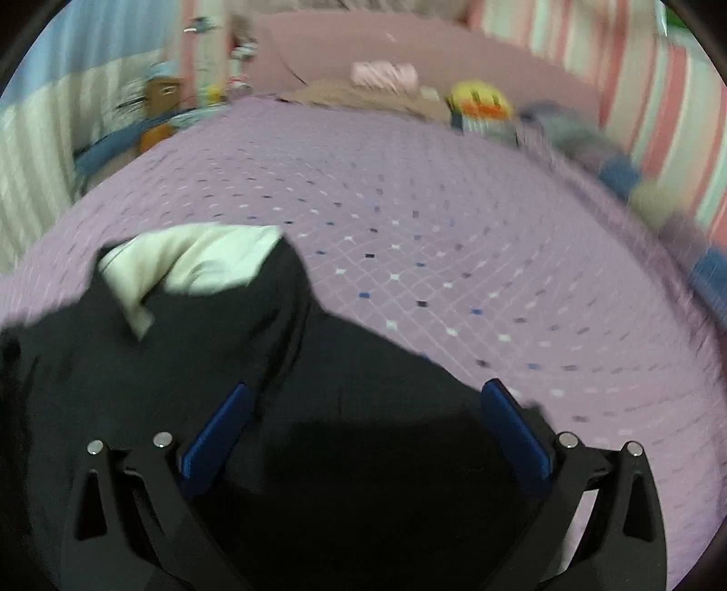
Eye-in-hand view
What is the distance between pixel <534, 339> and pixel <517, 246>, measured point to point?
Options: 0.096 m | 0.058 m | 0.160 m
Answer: 0.160 m
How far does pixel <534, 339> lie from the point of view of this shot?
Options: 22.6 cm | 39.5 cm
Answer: 22.6 cm
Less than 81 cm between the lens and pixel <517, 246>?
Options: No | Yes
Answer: Yes
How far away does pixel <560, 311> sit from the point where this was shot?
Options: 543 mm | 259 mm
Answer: 259 mm
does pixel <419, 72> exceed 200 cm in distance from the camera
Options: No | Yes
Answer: No
